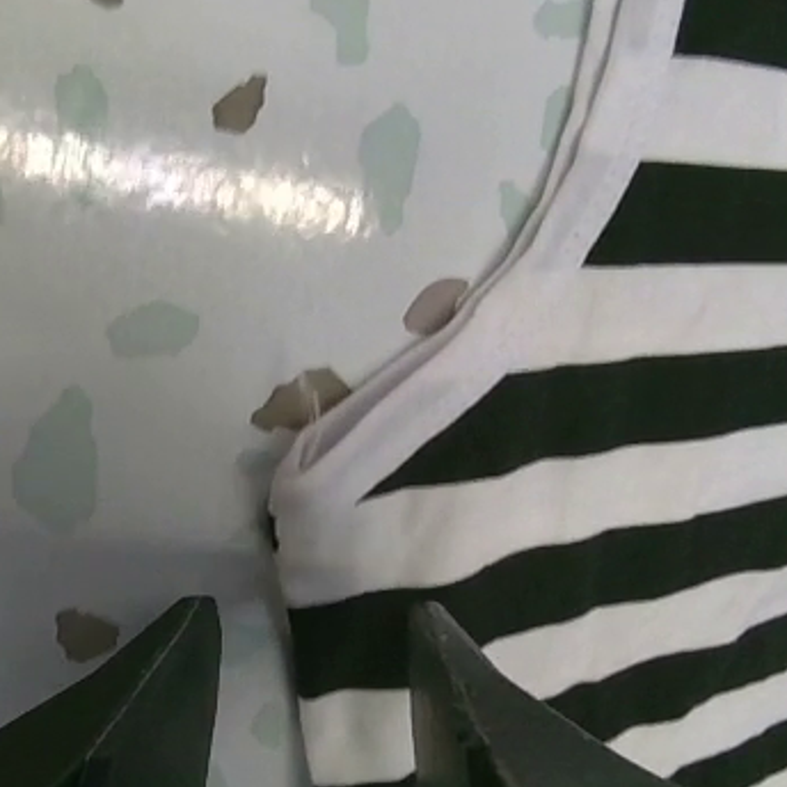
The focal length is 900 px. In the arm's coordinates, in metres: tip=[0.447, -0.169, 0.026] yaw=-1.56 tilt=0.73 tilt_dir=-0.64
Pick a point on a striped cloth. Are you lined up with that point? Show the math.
Striped cloth: pixel (728, 463)
Spot straight below the gripper: (288, 597)
Error right in the image ≈ 0.115 m
Error up in the image ≈ 0.009 m
Image right, in the arm's axes = (cos(yaw), sin(yaw)) = (cos(-1.56), sin(-1.56)) = (0.011, -1.000)
Image up, in the arm's axes = (-sin(yaw), cos(yaw)) = (1.000, 0.011)
Move = error right · image right + error up · image up = 0.115 · (0.011, -1.000) + 0.009 · (1.000, 0.011) = (0.010, -0.115) m
Goal = tip + move = (0.447, -0.169) + (0.010, -0.115) = (0.457, -0.284) m
Length of the move = √(0.010² + (-0.115)²) = 0.115 m
Lined up (within 0.02 m)? 0.115 ≥ 0.02, so no
